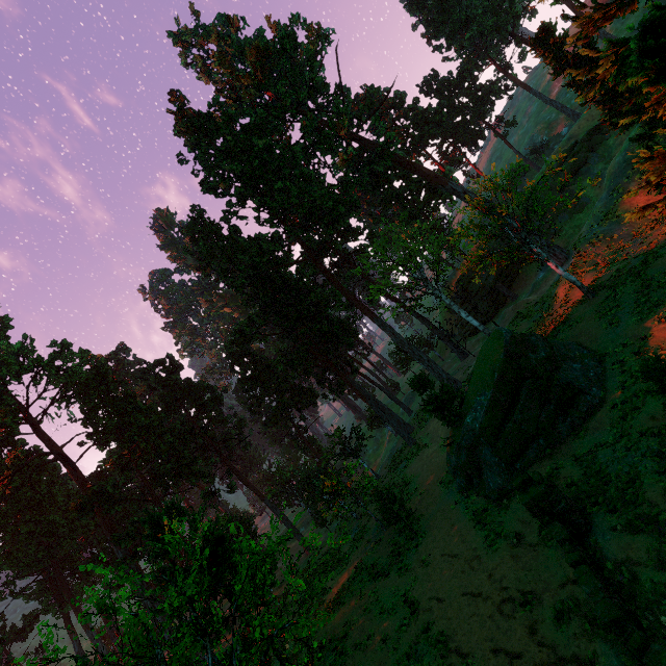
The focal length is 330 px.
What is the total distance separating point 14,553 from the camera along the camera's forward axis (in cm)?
3909

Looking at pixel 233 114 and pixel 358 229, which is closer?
pixel 233 114

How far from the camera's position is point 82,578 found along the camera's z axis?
43.5m

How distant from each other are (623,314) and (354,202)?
25602 mm

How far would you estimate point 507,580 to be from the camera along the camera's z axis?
1249cm

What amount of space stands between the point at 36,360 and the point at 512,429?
137 feet

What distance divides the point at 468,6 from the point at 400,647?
229 ft

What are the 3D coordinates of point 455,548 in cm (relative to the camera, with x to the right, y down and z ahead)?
(598, 1056, 1628)

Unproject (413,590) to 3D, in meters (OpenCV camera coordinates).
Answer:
(3.93, 12.54, 16.22)

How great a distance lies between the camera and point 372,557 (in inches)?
863

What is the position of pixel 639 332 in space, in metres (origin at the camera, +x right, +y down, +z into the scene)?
(14.47, -0.02, 15.72)

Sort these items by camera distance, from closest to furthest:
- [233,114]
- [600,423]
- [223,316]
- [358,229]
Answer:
[600,423], [233,114], [358,229], [223,316]

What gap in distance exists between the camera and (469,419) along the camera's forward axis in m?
17.1

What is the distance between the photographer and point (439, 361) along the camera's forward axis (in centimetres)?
5375

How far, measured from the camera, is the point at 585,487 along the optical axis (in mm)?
12648

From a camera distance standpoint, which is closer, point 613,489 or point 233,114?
point 613,489

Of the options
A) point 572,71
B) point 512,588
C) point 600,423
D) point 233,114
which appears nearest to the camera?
point 572,71

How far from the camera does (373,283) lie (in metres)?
42.7

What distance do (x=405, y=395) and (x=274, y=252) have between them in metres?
28.9

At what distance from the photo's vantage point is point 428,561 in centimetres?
1686

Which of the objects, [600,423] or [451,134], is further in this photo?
[451,134]

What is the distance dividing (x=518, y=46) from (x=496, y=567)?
65577 millimetres

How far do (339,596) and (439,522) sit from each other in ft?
26.7
